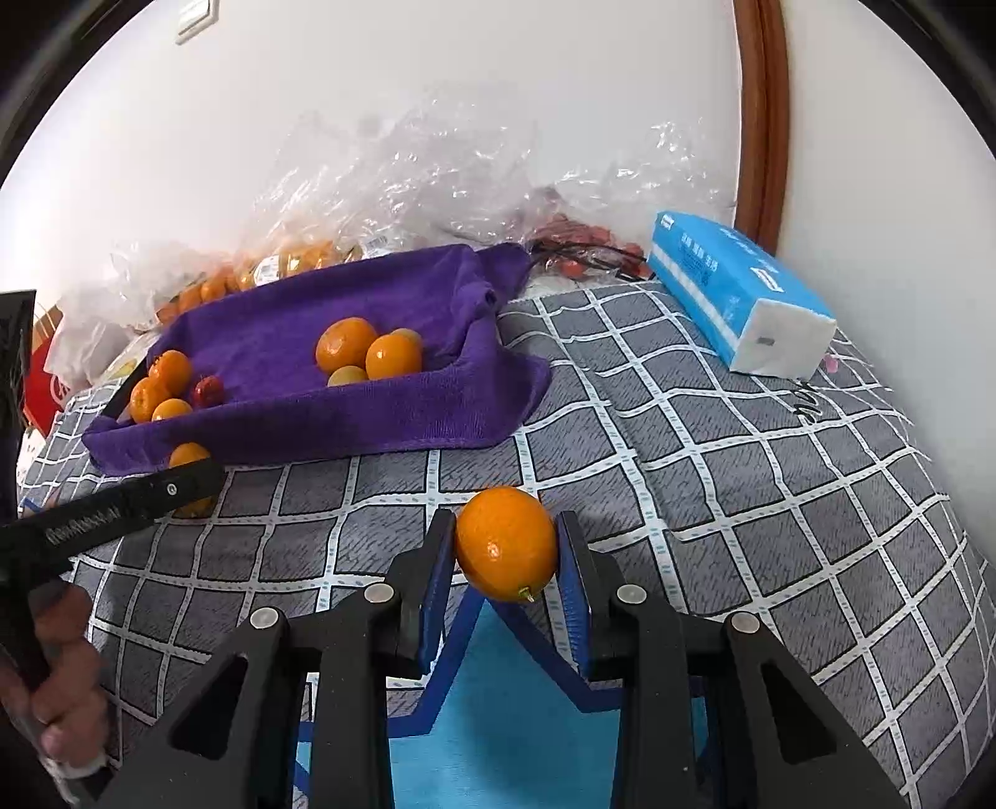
Q: Taking the top-left corner as the origin, which would have the minimum y pixel coordinate, the orange fruit near (506, 537) or the blue tissue pack near (765, 324)?
A: the blue tissue pack
Q: Is the sign of range_to(the blue tissue pack near (765, 324)) minus range_to(the orange fruit near (506, 537)) negative or positive?
A: positive
Q: Would the left-right distance between the orange fruit near (506, 537) and the blue tissue pack near (765, 324) start shrinking if the orange fruit near (506, 537) rolled toward the left of the picture?
A: no
Q: If a robot asked for the rightmost of the blue tissue pack near (765, 324) and the orange fruit near (506, 537) picked the blue tissue pack near (765, 324), did it make a mistake?
A: no
Q: If the robot must leave behind whichever item appears nearer the bottom of the photo, which of the blue tissue pack near (765, 324) or the orange fruit near (506, 537) does it take?
A: the blue tissue pack
